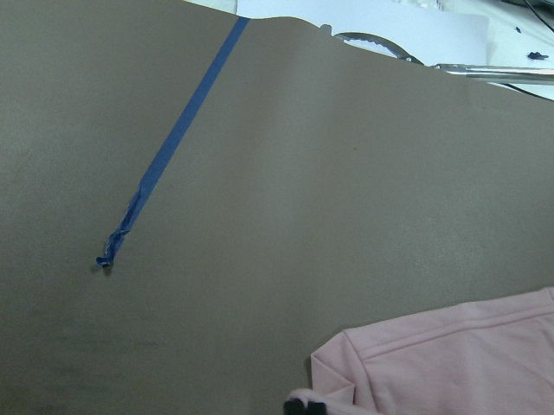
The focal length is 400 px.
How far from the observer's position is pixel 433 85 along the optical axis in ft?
1.10

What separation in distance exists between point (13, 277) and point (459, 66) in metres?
0.48

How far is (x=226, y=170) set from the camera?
0.866ft

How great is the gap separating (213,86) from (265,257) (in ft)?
0.48

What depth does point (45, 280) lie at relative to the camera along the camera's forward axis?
0.697 feet

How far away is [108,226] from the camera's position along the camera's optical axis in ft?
0.77

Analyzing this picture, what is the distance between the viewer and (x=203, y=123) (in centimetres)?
28.4

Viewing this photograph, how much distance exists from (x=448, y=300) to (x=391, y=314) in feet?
0.12

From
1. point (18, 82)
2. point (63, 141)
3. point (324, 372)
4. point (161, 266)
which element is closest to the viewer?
point (324, 372)

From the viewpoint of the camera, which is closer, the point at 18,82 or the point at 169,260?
the point at 169,260

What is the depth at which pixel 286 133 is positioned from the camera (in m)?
0.29

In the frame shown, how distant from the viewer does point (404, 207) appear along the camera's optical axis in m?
0.27

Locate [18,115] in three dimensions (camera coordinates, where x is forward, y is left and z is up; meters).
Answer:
(0.269, 0.174, 0.063)

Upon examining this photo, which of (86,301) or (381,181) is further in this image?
(381,181)

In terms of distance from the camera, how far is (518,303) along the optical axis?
0.24m

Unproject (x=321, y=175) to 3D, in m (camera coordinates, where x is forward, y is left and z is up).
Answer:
(0.271, -0.030, 0.023)

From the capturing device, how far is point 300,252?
0.24 m

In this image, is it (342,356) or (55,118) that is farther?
(55,118)

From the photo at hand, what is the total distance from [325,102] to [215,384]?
21.3 centimetres

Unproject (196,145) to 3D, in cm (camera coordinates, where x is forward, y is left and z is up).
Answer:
(27.2, 5.4, 4.3)

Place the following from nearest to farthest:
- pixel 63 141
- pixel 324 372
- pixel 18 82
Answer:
pixel 324 372 < pixel 63 141 < pixel 18 82

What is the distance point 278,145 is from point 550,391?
8.37 inches

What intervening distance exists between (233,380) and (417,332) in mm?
103
